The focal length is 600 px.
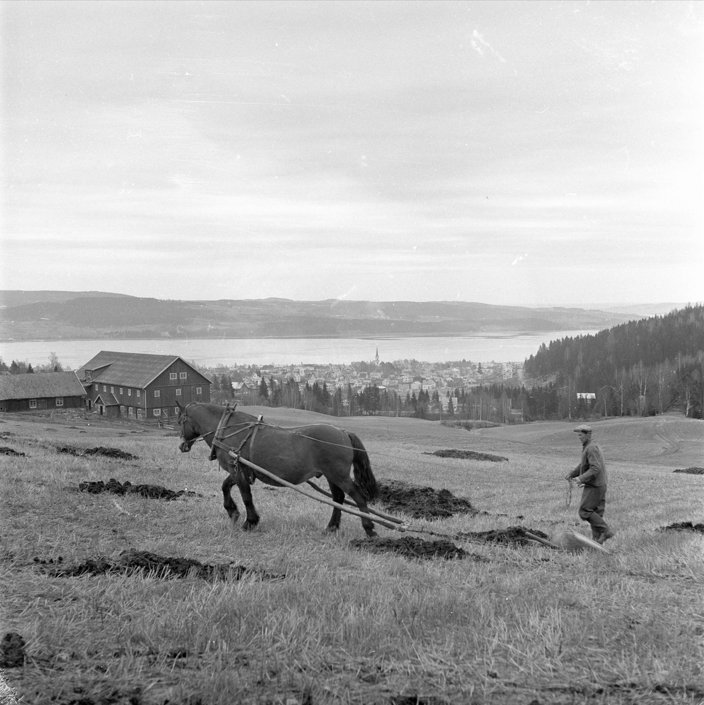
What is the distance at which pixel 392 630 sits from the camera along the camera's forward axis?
5.23 metres

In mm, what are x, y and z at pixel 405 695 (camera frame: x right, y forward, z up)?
(364, 4117, -2349)

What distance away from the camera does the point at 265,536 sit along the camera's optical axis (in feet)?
33.5

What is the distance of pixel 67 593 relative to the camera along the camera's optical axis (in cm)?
591

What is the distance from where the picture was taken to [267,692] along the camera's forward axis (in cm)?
410

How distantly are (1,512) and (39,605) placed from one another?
456 centimetres

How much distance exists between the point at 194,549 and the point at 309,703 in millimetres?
5188

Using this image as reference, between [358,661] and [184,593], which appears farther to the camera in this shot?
[184,593]

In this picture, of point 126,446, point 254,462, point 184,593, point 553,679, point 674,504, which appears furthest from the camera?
point 126,446

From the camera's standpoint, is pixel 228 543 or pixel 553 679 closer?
pixel 553 679

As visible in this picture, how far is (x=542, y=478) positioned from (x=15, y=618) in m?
26.0

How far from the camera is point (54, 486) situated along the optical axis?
1236 centimetres

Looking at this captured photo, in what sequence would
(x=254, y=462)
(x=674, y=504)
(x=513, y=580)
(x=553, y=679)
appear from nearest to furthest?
(x=553, y=679), (x=513, y=580), (x=254, y=462), (x=674, y=504)

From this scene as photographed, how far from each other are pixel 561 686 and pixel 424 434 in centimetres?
5908

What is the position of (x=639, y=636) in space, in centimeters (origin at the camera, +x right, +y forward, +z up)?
(257, 539, -255)

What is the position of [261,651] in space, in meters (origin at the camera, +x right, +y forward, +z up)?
(-0.71, 4.73, -2.35)

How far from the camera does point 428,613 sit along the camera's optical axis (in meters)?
5.75

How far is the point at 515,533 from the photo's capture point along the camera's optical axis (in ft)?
37.3

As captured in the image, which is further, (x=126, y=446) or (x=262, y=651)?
(x=126, y=446)

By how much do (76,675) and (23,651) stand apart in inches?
22.1

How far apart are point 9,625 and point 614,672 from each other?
191 inches

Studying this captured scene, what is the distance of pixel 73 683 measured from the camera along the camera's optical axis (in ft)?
13.4

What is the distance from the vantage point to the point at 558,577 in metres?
7.97
